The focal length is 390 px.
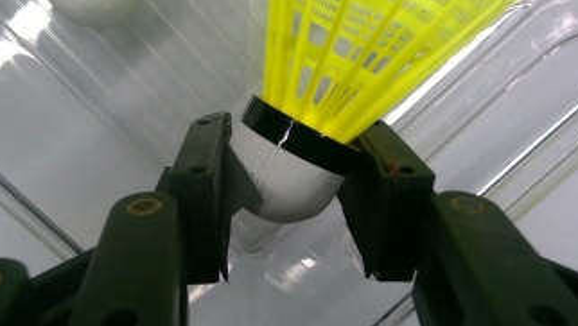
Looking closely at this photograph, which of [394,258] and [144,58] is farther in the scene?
[144,58]

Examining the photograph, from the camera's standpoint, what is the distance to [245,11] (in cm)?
13.4

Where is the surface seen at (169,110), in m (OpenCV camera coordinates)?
(-0.042, -0.019, 0.135)

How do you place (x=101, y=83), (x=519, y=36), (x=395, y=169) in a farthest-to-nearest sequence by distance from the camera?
1. (x=519, y=36)
2. (x=101, y=83)
3. (x=395, y=169)

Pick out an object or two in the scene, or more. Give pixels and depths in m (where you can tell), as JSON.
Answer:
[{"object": "clear tray", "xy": [110, 124]}, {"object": "yellow shuttlecock", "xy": [315, 108], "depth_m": 0.091}]

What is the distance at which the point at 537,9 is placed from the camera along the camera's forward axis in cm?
15.1

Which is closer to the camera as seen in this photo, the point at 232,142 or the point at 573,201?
the point at 232,142

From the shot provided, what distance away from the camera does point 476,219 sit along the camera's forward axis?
2.99 inches

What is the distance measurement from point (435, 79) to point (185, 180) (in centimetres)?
10.9

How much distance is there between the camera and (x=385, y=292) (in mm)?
162

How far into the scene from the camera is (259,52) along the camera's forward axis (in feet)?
0.45

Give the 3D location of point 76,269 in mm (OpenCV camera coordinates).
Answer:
(-39, 20, 69)

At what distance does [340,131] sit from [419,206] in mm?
24

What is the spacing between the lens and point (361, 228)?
9.7 centimetres

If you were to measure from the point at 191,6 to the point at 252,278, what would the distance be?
0.10 m

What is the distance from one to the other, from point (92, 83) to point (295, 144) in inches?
3.21

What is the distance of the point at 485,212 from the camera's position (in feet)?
0.26

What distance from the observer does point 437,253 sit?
7.7 centimetres
